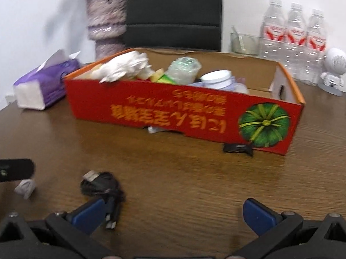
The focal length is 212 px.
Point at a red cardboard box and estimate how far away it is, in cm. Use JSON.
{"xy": [174, 115], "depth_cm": 25.0}
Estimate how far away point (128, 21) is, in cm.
47.4
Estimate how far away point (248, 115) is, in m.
0.22
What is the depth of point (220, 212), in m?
0.17
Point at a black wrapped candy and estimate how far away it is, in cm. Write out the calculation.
Pixel: (240, 149)
Endpoints: (223, 145), (252, 150)
Size in pixels = √((252 − 223)² + (150 − 145)²) = 29 px
Physical size ≈ 3.5 cm
Depth = focal length × physical size / size in pixels = 212 × 3.5 / 29 = 25.6 cm
